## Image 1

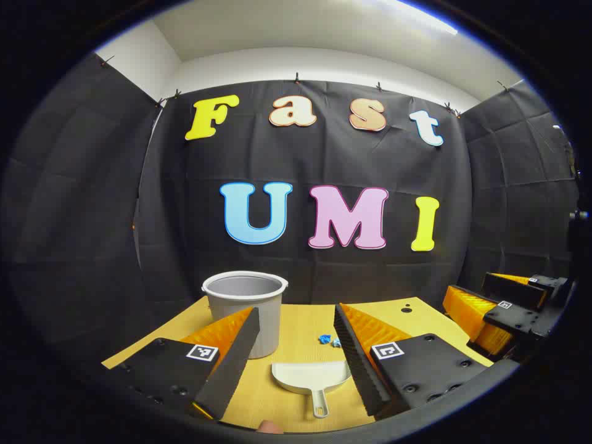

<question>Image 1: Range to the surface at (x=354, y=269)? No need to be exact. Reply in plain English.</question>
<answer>Roughly 818 millimetres from the viewpoint.</answer>
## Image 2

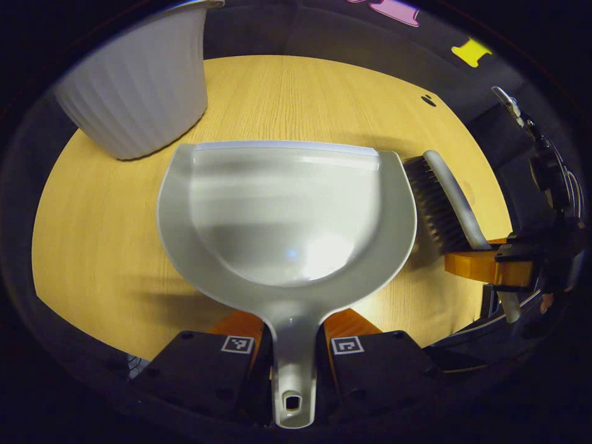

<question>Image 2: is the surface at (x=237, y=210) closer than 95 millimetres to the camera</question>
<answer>no</answer>
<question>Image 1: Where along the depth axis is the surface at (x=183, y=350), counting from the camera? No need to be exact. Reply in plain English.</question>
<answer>It's about 59 millimetres away.</answer>
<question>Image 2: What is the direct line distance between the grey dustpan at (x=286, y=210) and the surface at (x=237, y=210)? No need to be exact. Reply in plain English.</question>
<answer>About 39 millimetres, straight-line.</answer>
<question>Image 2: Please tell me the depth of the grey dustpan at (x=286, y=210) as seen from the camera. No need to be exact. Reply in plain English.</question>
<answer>Looks like 153 millimetres.</answer>
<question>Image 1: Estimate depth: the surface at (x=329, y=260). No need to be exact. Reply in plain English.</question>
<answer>Looks like 818 millimetres.</answer>
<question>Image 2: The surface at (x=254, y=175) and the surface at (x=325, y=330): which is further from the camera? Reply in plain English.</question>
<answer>The surface at (x=254, y=175) lies farther out.</answer>
